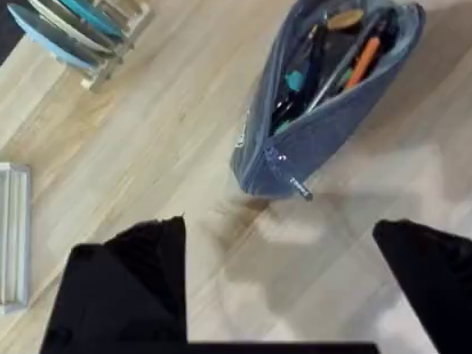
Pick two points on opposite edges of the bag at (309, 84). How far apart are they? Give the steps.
Physical size ≈ 10.4 cm
Endpoints: (267, 59), (363, 117)
Size in the image = √((363 - 267)² + (117 - 59)²) = 112 px
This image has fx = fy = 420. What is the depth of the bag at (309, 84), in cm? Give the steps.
Depth = focal length × physical size / size in the image = 420 × 10.4 / 112 = 39.0 cm
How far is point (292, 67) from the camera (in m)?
0.438
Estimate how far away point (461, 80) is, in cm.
41.8
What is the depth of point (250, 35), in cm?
48.4
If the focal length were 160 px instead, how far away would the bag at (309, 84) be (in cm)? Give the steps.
Depth = focal length × physical size / size in the image = 160 × 10.4 / 112 = 14.9 cm
